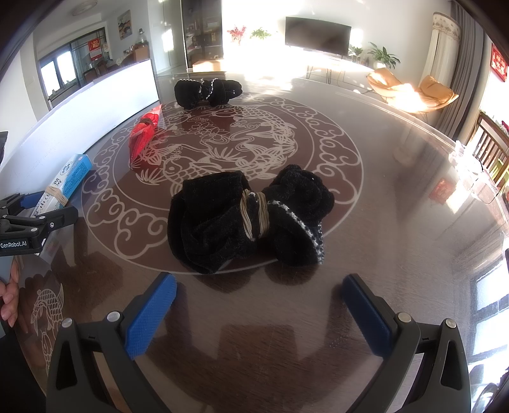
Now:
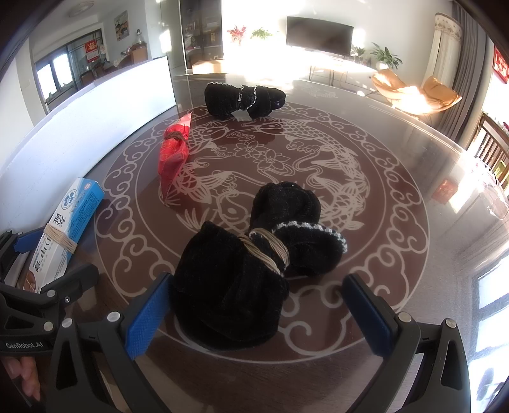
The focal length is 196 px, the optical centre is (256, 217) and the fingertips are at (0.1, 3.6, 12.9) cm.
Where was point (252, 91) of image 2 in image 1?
[209, 84]
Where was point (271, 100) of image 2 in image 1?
[226, 90]
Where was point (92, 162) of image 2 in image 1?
[87, 145]
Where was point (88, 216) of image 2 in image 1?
[78, 180]
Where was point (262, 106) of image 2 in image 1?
[219, 96]
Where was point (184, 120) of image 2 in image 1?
[155, 110]
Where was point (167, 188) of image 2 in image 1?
[134, 157]
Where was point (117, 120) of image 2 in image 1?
[108, 113]
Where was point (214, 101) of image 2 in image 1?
[181, 94]
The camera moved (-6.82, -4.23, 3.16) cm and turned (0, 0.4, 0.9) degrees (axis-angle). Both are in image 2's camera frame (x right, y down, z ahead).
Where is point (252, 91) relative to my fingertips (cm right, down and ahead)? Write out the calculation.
Match in image 1: (209, 84)
Lens distortion: too large to triangulate
Depth ≈ 20.2 cm
Right of the camera ≈ -0.5 cm
Down from the camera ≈ -15.2 cm
From the fingertips = (right, down, depth) - fingertips = (-0.5, -15.2, 20.2) - (0.1, 3.6, 12.9) = (-0.6, -18.8, 7.3) cm
If I closed now, would that point be between the fingertips? no
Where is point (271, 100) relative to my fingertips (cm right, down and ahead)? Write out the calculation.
Match in image 1: (226, 90)
Lens distortion: too large to triangulate
Depth ≈ 21.6 cm
Right of the camera ≈ 1.8 cm
Down from the camera ≈ -14.9 cm
From the fingertips = (right, down, depth) - fingertips = (1.8, -14.9, 21.6) - (0.1, 3.6, 12.9) = (1.7, -18.5, 8.7) cm
If I closed now, would that point be between the fingertips? no
